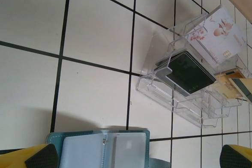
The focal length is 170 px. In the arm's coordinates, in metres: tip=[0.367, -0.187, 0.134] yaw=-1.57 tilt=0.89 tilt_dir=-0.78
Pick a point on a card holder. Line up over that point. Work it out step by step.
Card holder: at (102, 158)
Going straight down, the gripper lands at: (70, 133)
Offset right in the image ≈ 0.042 m
Offset up in the image ≈ -0.033 m
Image right, in the arm's axes = (cos(yaw), sin(yaw)) = (cos(-1.57), sin(-1.57)) = (0.001, -1.000)
Image up, in the arm's axes = (-sin(yaw), cos(yaw)) = (1.000, 0.001)
Move = offset right * image right + offset up * image up = 0.042 * (0.001, -1.000) + (-0.033) * (1.000, 0.001) = (-0.033, -0.042) m
New position = tip + move = (0.367, -0.187) + (-0.033, -0.042) = (0.334, -0.229) m
Distance to move = sqrt((-0.033)^2 + (-0.042)^2) = 0.053 m
Already lined up (within 0.02 m)? 0.053 >= 0.02, so no
